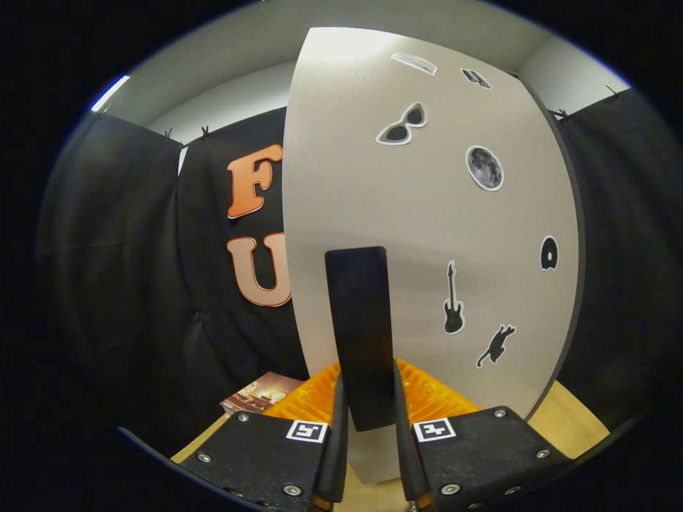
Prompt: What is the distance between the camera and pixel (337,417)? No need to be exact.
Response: Close to 8 centimeters.

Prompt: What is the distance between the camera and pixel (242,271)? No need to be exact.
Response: Close to 84 centimeters.

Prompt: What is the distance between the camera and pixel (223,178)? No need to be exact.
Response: Close to 87 centimeters.

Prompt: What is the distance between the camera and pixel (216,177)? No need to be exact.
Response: Close to 87 centimeters.

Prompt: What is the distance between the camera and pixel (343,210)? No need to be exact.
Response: Close to 15 centimeters.

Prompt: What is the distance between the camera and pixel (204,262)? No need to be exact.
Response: Close to 87 centimeters.

